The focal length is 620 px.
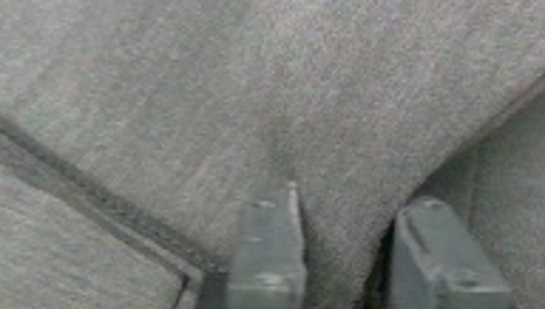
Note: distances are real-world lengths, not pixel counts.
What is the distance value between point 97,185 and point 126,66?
0.103ft

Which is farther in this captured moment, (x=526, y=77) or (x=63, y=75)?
(x=63, y=75)

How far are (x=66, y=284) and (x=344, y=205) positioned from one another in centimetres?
5.2

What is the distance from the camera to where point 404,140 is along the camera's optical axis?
0.10 m

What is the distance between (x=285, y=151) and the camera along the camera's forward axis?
11.9cm

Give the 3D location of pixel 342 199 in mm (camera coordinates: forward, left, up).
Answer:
(105, -12, -8)

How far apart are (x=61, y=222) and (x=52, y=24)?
0.06m

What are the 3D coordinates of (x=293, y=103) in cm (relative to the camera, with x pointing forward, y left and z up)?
(12.0, -0.4, 1.0)

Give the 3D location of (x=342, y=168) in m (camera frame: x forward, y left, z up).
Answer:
(0.108, -0.012, -0.003)

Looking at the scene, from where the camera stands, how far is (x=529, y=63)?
10.5 centimetres

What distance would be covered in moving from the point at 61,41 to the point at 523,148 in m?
0.11

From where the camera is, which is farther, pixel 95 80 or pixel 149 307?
pixel 95 80

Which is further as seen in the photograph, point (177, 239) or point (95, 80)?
point (95, 80)

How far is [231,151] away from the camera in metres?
0.12

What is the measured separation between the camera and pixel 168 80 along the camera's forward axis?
13.8 centimetres

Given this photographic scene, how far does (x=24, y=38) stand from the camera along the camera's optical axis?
0.497 feet

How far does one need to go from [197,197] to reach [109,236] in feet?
0.06

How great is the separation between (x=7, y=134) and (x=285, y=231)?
77 millimetres

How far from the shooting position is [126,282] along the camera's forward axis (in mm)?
111

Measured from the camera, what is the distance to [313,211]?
0.11 metres

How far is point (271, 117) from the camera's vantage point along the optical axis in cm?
12.3
